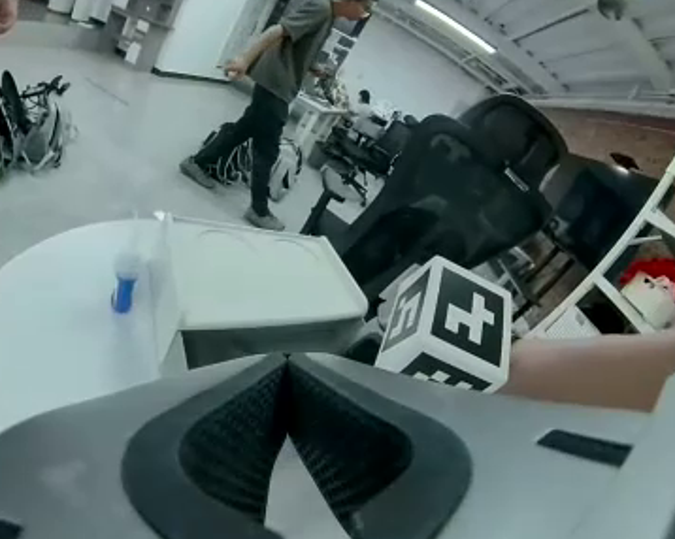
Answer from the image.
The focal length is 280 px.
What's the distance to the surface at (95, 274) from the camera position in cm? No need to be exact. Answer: It's about 24 centimetres away.
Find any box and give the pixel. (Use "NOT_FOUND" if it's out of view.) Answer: (255, 298)
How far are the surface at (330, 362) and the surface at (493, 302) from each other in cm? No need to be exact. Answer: It's about 13 centimetres.
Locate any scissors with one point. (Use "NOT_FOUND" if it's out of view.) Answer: NOT_FOUND
